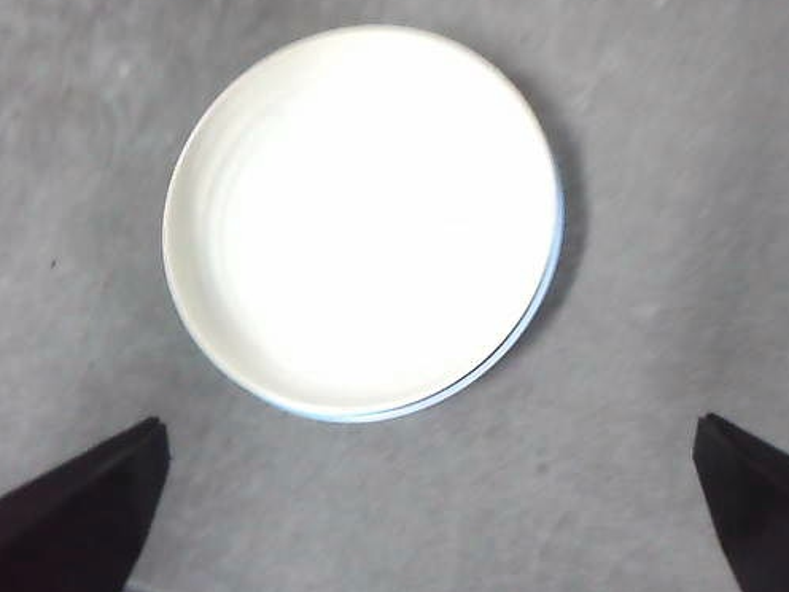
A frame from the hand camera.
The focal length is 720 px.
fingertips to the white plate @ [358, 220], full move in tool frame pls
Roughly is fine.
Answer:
Shift 4 centimetres to the left, 5 centimetres down and 27 centimetres forward.
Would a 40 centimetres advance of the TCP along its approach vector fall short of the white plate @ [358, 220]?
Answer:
no
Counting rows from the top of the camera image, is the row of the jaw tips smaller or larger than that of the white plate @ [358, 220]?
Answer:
The row number is larger for the jaw tips.
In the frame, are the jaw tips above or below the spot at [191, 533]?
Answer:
In the frame, the jaw tips are above the spot at [191, 533].
